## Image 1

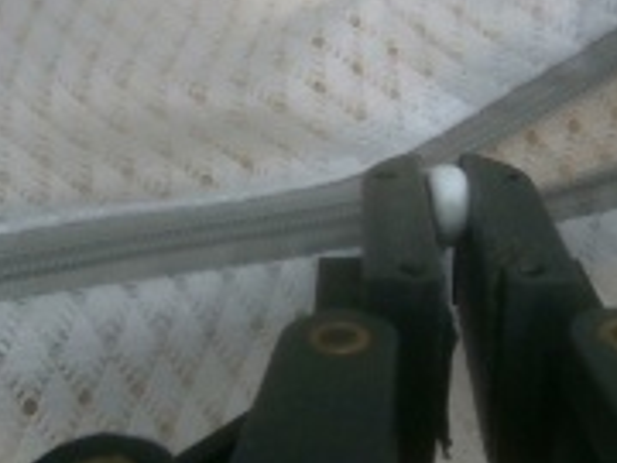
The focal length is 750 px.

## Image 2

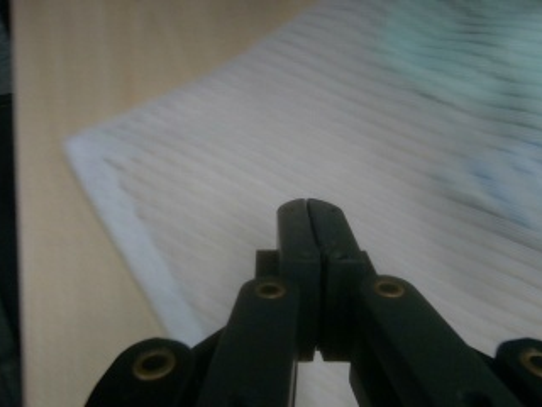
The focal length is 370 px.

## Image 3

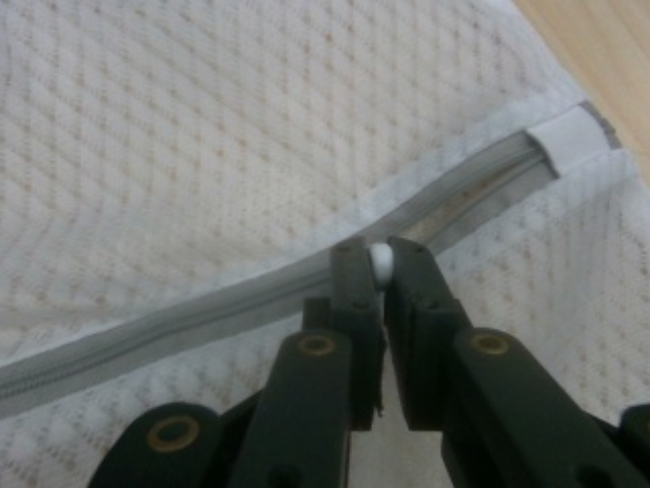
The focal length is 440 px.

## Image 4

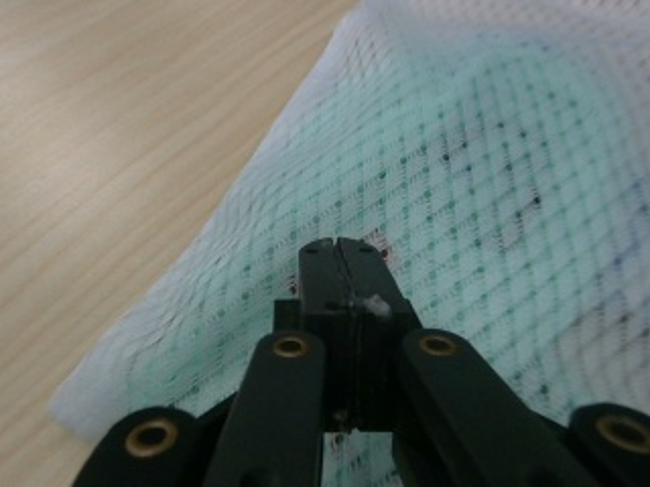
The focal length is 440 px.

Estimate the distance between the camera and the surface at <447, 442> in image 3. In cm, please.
7.1 cm

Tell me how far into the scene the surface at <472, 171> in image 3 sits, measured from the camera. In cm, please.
12.8 cm

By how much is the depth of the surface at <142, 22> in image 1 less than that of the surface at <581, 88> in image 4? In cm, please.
4.9 cm

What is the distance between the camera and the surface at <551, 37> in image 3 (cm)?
14.4 cm

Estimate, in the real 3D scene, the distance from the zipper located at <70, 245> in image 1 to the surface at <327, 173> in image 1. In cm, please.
4.4 cm

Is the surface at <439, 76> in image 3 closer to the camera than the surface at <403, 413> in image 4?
no

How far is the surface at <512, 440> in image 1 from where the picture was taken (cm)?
7.5 cm

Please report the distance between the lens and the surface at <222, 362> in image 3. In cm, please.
11.7 cm

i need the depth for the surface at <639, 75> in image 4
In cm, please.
18.5 cm

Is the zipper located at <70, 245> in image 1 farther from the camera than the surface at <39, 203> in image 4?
no

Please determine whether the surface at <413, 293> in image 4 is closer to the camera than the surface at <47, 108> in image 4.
yes

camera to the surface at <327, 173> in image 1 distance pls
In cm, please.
12.3 cm

